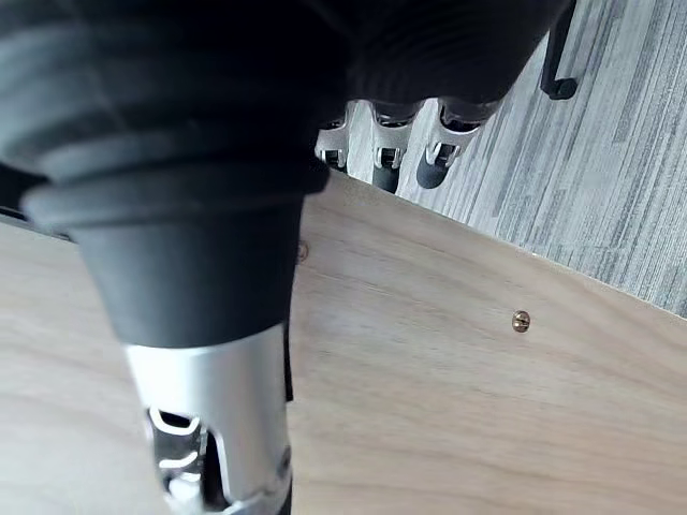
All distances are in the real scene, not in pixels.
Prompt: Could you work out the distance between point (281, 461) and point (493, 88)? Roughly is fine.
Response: About 11 cm, straight-line.

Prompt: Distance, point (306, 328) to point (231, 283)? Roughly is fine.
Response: Around 8 cm.

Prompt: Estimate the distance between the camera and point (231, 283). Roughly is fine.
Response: The camera is 6 cm from point (231, 283).

